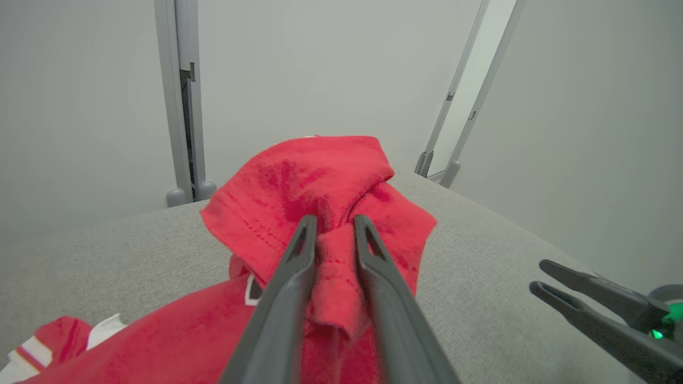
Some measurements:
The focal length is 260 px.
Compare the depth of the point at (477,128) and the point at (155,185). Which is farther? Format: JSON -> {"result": "point at (477,128)"}
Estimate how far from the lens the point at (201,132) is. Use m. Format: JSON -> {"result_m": 0.545}
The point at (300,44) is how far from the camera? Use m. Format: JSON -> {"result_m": 0.589}
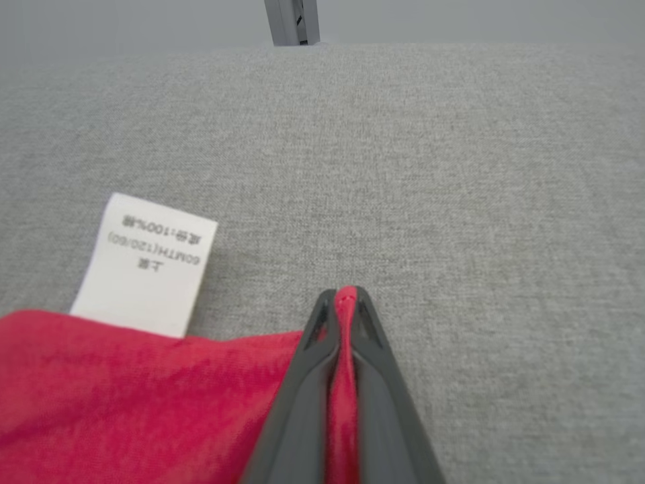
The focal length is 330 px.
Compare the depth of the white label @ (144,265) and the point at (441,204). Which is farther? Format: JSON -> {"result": "point at (441,204)"}
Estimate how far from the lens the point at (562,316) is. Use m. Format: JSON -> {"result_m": 0.090}
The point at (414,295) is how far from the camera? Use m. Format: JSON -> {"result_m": 0.096}
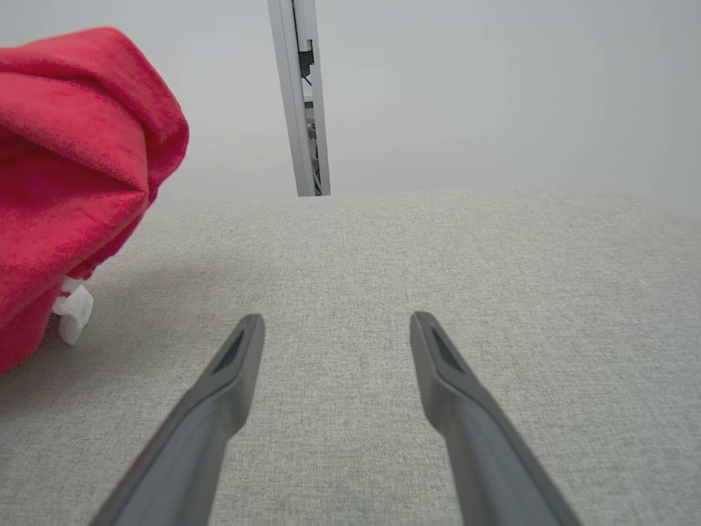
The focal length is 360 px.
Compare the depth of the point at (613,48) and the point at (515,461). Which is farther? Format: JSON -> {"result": "point at (613,48)"}
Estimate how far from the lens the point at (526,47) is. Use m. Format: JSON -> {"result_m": 0.552}
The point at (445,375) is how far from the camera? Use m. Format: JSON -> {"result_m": 0.083}
